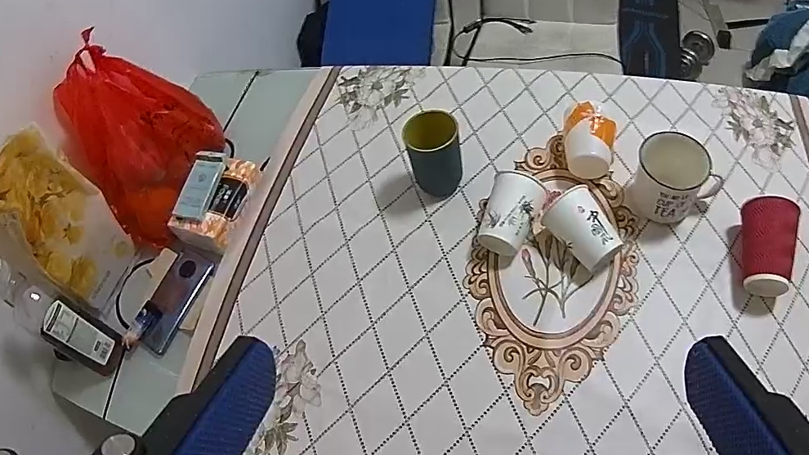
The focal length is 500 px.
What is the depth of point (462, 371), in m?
0.54
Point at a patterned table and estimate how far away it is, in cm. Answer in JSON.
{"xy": [391, 398], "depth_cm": 52.5}
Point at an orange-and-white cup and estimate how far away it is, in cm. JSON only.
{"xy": [589, 139], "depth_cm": 64.4}
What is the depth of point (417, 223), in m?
0.66
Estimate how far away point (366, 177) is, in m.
0.71
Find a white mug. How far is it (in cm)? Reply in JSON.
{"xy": [672, 174], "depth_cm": 57.9}
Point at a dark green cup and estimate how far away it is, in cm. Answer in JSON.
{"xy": [432, 152], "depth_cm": 60.1}
